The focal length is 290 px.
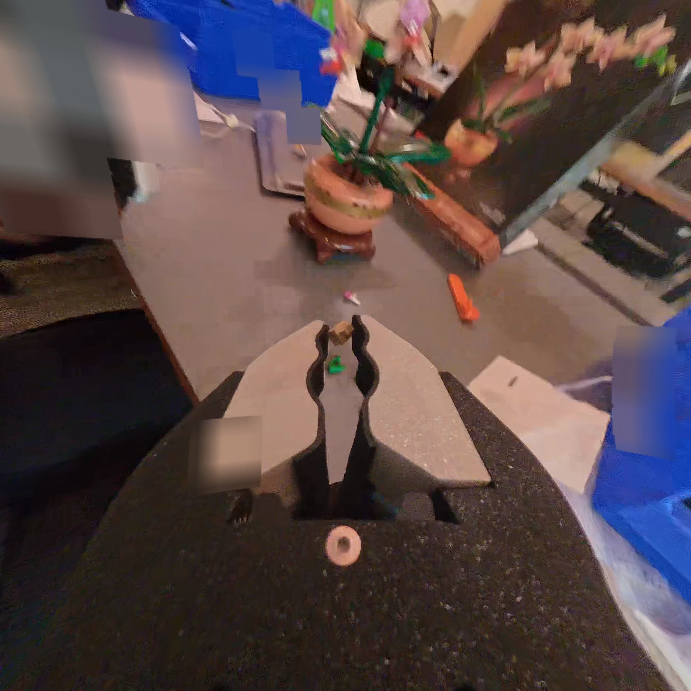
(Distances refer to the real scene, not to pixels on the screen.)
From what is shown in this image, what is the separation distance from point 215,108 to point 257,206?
0.817ft

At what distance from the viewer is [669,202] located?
3.877 feet

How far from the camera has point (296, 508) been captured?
0.151 meters

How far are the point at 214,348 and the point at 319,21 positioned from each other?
3.608 ft

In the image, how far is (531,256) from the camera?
0.470 metres

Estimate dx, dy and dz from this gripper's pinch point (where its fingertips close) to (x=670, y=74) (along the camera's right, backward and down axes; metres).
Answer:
(0.288, -0.113, -0.228)

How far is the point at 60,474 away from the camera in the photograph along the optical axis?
9.62 inches

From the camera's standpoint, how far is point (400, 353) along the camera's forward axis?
102 mm

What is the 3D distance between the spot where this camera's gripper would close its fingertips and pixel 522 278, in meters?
0.378

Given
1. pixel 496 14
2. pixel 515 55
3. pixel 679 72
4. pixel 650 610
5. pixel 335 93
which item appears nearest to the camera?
pixel 650 610

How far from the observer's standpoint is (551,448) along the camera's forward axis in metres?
0.185

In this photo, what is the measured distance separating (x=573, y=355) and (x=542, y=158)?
0.702ft

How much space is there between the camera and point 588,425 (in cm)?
18.8

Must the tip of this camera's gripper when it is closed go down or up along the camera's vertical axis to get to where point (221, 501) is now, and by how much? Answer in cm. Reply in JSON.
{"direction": "down", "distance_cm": 4.3}

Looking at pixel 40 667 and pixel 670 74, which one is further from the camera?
pixel 670 74

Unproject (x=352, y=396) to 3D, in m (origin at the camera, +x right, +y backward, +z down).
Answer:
(0.005, -0.203, 0.036)

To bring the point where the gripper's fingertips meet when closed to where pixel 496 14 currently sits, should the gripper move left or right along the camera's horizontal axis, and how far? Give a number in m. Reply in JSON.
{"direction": "right", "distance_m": 0.206}

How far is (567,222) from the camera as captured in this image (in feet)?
10.631

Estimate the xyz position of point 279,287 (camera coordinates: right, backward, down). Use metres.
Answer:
(-0.056, -0.246, -0.049)

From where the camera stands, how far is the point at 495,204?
323 mm

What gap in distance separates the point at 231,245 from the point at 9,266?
1179 mm

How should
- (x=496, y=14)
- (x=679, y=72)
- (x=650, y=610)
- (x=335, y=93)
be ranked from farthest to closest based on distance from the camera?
1. (x=335, y=93)
2. (x=496, y=14)
3. (x=679, y=72)
4. (x=650, y=610)

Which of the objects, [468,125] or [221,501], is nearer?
[221,501]

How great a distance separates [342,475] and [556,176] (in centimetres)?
35.3

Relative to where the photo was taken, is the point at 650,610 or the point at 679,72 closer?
the point at 650,610

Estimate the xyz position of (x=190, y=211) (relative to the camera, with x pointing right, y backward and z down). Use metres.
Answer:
(-0.144, -0.268, -0.124)

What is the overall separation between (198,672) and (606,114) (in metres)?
0.445
